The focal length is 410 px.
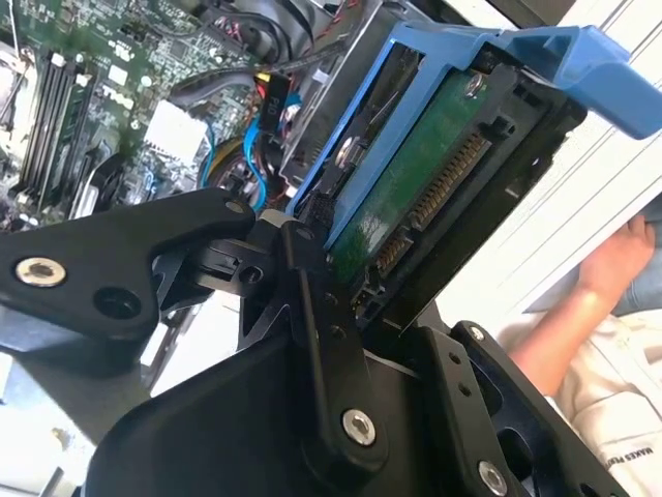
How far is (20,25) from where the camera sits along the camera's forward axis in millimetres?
321

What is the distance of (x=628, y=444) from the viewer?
1.849 feet

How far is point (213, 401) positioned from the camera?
2.55 inches

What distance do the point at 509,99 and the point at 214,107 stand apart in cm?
31.9

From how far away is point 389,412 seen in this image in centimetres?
8.0

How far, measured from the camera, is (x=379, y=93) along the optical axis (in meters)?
0.145

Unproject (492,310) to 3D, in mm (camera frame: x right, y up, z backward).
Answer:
(205, -78, -514)

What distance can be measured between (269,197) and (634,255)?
1.945 feet

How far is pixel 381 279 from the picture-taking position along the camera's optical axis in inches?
4.16

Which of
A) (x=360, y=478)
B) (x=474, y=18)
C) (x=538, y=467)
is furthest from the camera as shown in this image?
(x=474, y=18)

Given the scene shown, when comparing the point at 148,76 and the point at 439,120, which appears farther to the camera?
the point at 148,76

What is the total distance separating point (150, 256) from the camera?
0.259ft

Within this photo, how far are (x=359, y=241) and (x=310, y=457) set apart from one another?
6.3cm

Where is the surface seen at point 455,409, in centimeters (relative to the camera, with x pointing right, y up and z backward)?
(2.4, -3.1, -7.9)

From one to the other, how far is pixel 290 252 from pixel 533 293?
47.7cm

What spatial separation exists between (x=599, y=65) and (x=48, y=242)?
10.0 cm

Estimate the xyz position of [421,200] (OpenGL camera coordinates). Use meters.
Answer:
(0.022, 0.011, -0.098)

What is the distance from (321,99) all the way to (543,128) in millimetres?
168

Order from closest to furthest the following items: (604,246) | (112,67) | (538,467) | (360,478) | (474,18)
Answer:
(360,478) → (538,467) → (474,18) → (112,67) → (604,246)

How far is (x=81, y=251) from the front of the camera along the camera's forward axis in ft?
0.235

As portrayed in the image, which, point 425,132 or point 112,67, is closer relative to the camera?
point 425,132

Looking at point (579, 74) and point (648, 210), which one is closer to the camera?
point (579, 74)

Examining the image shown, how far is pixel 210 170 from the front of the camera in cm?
31.7
